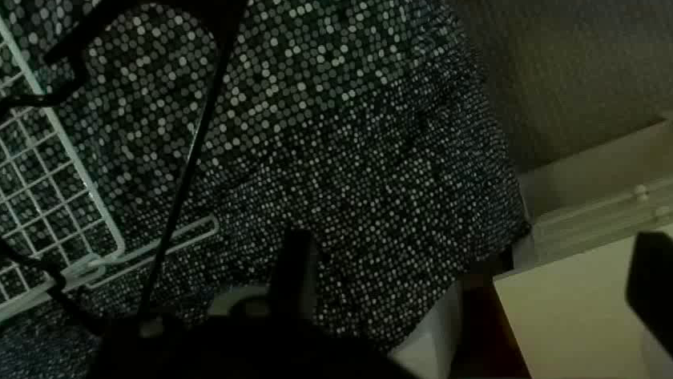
**Question:** Please report the distance between the lens and the spot at (193, 218).
**Answer:** 0.683 m

**Question:** camera to the spot at (203, 192) distance pls
**Answer:** 0.664 m

**Question:** The spot at (473, 135) is how far from the camera?
**Answer:** 0.712 m

**Question:** If you stretched a string from the spot at (203, 192) straight to the spot at (354, 262), how long would it be?
**Answer:** 0.188 m

**Question:** What distance is the spot at (270, 116) from the camera at?
**Answer:** 0.623 m

**Question:** Camera distance of the spot at (192, 263)?
**Answer:** 0.695 m

**Question:** What's the straight distance from the spot at (383, 184) over to the spot at (192, 263)?
**Answer:** 0.244 m

